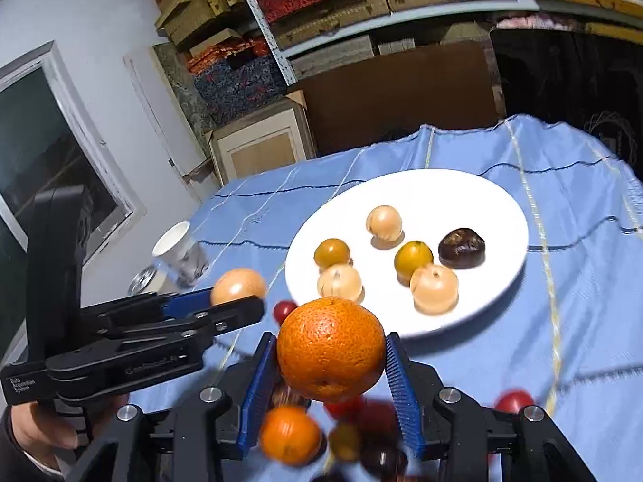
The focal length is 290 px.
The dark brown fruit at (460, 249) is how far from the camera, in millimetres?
Roughly 253 millimetres
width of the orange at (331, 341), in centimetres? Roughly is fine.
Roughly 4 centimetres
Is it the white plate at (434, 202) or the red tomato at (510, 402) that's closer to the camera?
The red tomato
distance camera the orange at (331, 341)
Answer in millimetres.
Roughly 104 millimetres
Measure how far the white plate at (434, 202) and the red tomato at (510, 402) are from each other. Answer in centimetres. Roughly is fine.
Roughly 26 centimetres
